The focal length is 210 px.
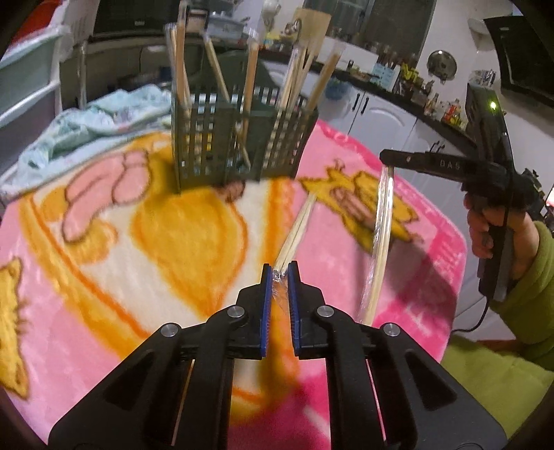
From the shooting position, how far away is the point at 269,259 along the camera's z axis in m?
0.202

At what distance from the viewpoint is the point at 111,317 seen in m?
0.119

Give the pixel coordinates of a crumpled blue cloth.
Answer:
[90,117]

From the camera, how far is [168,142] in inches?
12.33

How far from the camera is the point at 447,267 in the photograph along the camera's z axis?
0.262m

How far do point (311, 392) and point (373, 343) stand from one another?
9.9 centimetres

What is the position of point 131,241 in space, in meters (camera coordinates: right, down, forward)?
(-0.140, 0.020, 0.172)

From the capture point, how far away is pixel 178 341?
0.061 m

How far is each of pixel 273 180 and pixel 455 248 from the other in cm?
37.2

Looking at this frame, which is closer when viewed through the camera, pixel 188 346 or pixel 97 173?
pixel 188 346

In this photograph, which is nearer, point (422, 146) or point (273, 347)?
point (273, 347)

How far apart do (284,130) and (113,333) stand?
0.909 feet

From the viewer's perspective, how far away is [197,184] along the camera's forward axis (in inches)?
9.74

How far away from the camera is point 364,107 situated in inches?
46.97

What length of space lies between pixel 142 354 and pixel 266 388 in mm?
106

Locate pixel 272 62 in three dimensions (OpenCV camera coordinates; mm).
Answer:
(-25, -1071, 1157)

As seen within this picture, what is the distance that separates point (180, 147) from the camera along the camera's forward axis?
20.0 centimetres

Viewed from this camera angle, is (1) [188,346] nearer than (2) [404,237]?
Yes
